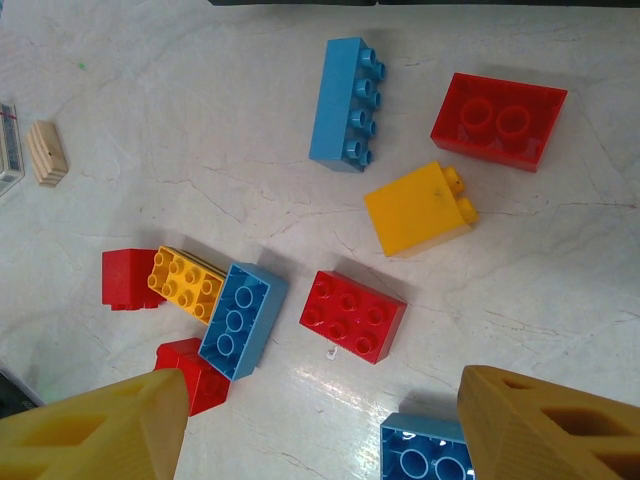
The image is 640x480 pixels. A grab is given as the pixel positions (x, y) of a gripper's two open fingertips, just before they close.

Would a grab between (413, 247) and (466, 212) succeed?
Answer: No

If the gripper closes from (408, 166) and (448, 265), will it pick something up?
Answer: Yes

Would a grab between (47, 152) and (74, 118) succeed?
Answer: No

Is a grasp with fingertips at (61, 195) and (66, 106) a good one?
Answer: No

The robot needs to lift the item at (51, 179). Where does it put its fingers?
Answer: [[43, 117], [65, 184]]

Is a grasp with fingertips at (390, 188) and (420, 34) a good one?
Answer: No

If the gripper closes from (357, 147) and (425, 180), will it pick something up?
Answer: No

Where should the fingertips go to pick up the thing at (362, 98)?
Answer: [[339, 185], [377, 44]]

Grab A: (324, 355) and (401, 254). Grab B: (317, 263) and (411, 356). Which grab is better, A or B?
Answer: B

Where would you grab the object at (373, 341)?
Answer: [[338, 357], [373, 266]]

